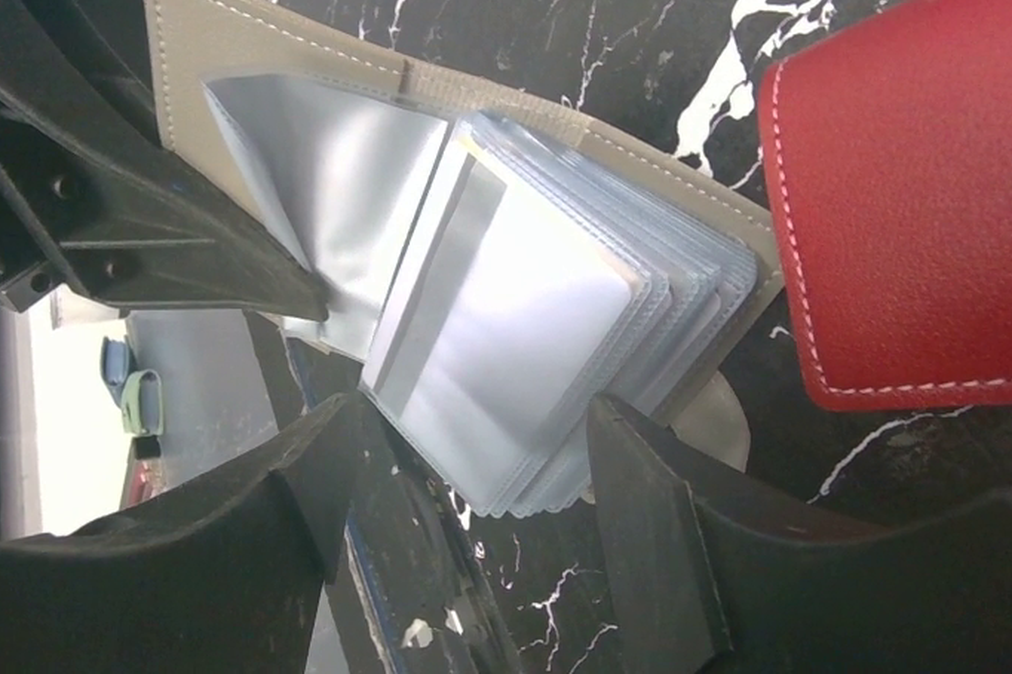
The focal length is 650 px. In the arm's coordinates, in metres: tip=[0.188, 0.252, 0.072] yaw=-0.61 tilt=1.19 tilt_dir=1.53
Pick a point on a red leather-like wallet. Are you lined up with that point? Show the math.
Red leather-like wallet: at (935, 113)
Going straight down, the gripper lands at: (506, 403)
Gap right in the picture ≈ 0.085 m
Gap up in the picture ≈ 0.049 m
Picture right, in the arm's axes = (cos(yaw), sin(yaw)) = (cos(-0.61), sin(-0.61)) = (0.820, -0.573)
Picture up, in the arm's axes = (-sin(yaw), cos(yaw)) = (0.573, 0.820)
Move = gap right × picture right + gap up × picture up = 0.085 × (0.820, -0.573) + 0.049 × (0.573, 0.820) = (0.098, -0.009) m
Goal = tip + move = (0.188, 0.252) + (0.098, -0.009) = (0.286, 0.243) m
Distance to move = √(0.098² + (-0.009)²) = 0.098 m
Lined up (within 0.02 m)? 0.098 ≥ 0.02, so no
